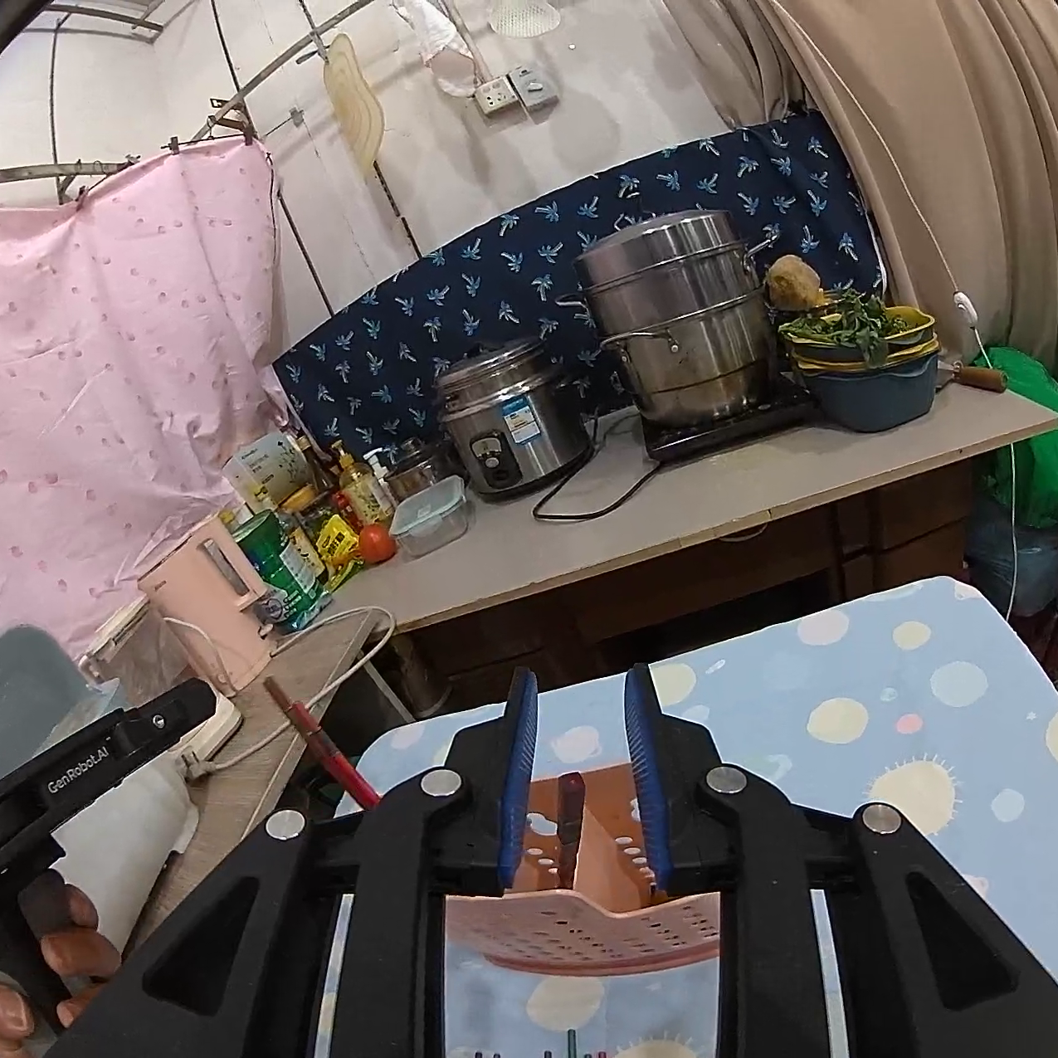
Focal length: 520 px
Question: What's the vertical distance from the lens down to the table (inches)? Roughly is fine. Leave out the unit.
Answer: 13

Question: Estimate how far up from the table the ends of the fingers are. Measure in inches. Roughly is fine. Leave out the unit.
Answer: 10

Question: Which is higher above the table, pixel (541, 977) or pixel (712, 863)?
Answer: pixel (712, 863)

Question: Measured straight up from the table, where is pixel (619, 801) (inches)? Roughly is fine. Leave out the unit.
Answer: 5

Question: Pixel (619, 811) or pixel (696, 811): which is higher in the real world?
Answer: pixel (696, 811)

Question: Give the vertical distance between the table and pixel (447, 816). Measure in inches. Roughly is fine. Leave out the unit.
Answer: 11

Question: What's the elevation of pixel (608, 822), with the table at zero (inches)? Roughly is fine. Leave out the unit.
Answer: 4

